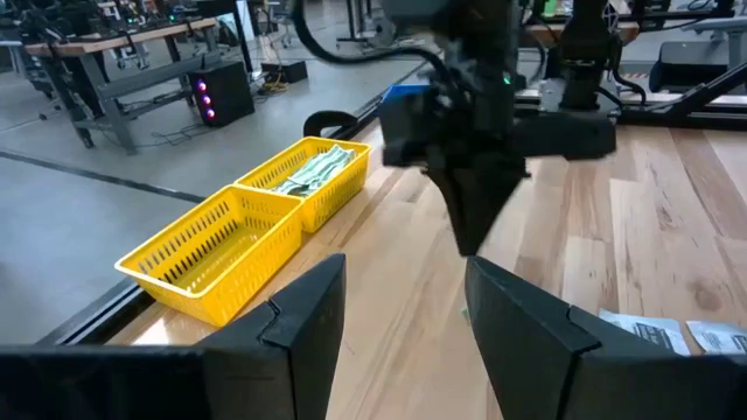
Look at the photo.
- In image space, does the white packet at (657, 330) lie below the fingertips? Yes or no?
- Yes.
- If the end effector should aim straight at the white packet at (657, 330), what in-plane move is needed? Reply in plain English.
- 21.1 centimeters to the right and 13.1 centimeters down in the end effector's frame.
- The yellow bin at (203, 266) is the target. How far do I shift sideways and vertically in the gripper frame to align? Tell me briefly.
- Move 20.0 centimeters to the left and 14.0 centimeters down.
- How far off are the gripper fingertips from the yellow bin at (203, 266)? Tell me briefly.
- The gap is 36.4 centimeters.
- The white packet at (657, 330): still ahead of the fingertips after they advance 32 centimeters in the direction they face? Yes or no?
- No
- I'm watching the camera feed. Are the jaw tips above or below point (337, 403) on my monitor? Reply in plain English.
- The jaw tips appear above point (337, 403) in the image.
